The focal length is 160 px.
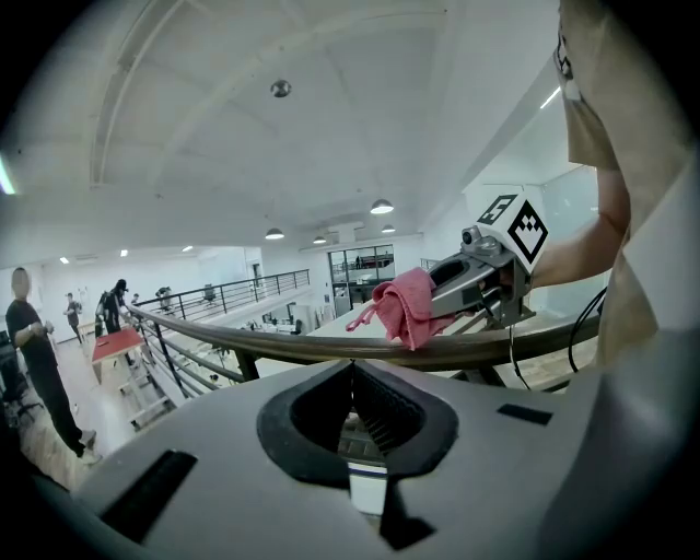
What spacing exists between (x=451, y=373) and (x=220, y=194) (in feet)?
21.505

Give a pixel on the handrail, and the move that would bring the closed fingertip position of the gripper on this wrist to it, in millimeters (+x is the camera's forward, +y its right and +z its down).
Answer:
(318,349), offset (309, -100, 133)

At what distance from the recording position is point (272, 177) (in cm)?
374.8

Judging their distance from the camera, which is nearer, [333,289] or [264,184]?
[264,184]

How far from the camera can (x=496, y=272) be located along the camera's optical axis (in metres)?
0.153

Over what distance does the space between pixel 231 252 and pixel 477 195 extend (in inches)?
338.09

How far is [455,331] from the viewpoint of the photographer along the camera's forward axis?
5.715 feet

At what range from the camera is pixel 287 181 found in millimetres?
4023

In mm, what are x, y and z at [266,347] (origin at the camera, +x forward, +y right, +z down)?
(466, -273, 212)

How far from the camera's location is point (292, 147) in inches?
110.20

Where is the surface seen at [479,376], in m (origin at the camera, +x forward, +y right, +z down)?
(1.479, 1.457, 1.122)

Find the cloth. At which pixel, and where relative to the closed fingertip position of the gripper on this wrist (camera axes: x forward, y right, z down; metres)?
(404, 307), offset (0.052, 0.043, -0.025)

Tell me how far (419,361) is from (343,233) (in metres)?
6.824

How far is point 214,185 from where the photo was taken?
10.754ft

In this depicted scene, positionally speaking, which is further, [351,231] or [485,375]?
[351,231]

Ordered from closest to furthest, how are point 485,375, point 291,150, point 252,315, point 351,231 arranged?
1. point 485,375
2. point 291,150
3. point 252,315
4. point 351,231

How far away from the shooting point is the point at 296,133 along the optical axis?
2.475 meters

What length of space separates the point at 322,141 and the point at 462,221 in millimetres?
3224

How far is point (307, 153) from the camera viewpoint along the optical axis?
306.2cm
